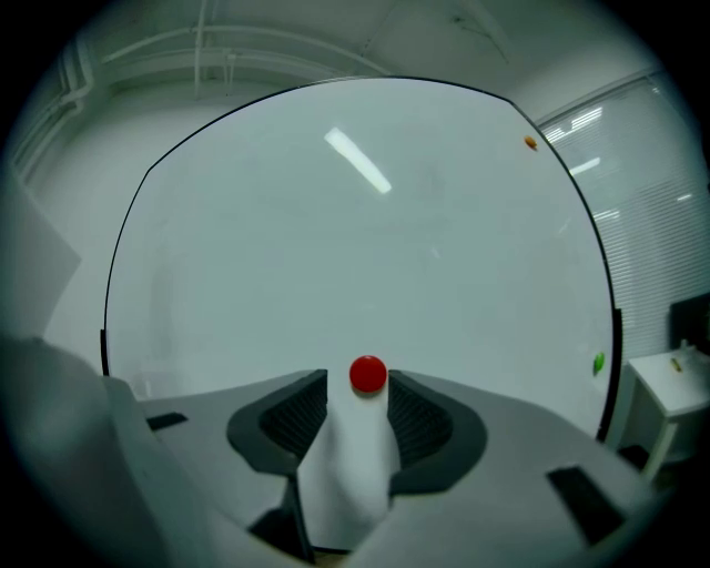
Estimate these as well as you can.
Find the real distance, not the image one, between pixel x=333, y=146 and the magnet at x=367, y=375. (in inches) Round it. Answer in JSON.

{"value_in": 10}

Find the real distance, not the image one, between pixel x=245, y=377 and pixel x=372, y=190. (in inches) Round it. Answer in JSON.

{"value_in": 9}

Find the real distance, not the image one, between pixel x=379, y=161 and pixel x=210, y=240. (in inches) Round it. Answer in JSON.

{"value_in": 9}

